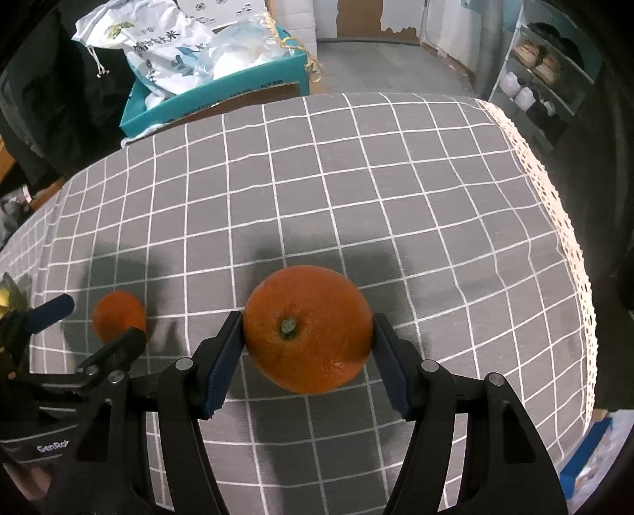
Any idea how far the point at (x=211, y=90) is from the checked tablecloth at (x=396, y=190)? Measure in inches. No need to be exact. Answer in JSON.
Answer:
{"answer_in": 13}
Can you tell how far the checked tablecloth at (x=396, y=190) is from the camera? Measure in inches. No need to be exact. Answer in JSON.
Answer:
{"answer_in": 7}
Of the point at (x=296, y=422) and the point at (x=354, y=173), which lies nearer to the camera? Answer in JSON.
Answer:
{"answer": "point at (x=296, y=422)"}
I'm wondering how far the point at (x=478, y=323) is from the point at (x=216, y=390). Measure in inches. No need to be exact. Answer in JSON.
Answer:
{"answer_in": 7}
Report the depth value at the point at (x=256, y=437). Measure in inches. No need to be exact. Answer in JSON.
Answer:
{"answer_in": 5}
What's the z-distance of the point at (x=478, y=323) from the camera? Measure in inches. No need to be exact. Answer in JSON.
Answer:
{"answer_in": 5}
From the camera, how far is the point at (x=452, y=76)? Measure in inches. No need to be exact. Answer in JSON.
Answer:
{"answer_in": 35}
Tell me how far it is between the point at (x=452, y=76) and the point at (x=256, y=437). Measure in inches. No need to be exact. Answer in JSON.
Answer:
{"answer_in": 62}
